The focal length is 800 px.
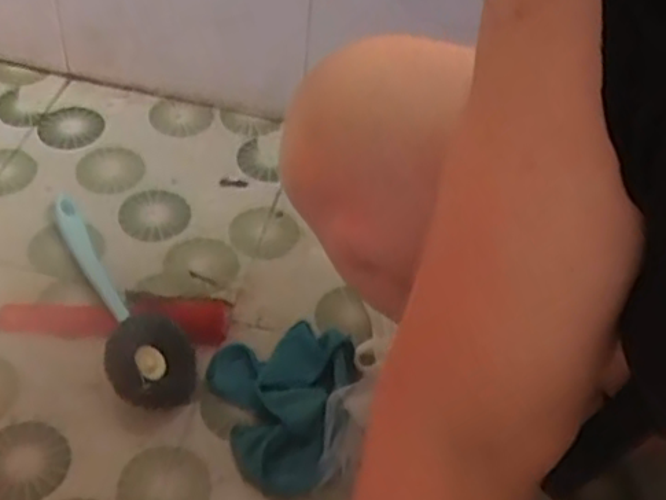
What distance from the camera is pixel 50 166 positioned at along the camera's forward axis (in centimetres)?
83.7

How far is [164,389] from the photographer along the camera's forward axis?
2.162ft

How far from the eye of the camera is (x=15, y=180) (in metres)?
0.86

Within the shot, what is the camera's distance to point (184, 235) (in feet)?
2.66

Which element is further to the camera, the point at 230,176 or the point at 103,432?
the point at 230,176

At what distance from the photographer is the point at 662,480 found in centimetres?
66.0

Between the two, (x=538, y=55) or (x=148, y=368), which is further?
(x=148, y=368)

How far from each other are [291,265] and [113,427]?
240mm

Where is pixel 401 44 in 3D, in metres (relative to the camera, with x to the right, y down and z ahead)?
(0.037, -0.110, 0.434)

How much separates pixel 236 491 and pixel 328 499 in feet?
0.25

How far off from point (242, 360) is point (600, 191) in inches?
19.49

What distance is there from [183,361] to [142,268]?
0.12m

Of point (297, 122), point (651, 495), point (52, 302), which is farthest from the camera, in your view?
point (52, 302)

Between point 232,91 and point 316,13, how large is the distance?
131mm

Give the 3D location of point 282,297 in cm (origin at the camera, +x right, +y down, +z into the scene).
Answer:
(-5.0, 4.6, 77.2)

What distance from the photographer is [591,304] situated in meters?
0.29

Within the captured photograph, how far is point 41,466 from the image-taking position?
2.071ft

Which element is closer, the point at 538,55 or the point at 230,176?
the point at 538,55

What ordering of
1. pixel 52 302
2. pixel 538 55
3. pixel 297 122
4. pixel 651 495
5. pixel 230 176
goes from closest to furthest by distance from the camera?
pixel 538 55 → pixel 297 122 → pixel 651 495 → pixel 52 302 → pixel 230 176

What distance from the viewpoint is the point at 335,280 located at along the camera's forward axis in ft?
2.57

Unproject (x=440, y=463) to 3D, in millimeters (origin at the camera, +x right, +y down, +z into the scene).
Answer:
(47, 94, 349)

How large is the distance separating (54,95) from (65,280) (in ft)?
1.00

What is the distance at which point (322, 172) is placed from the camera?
0.44 meters
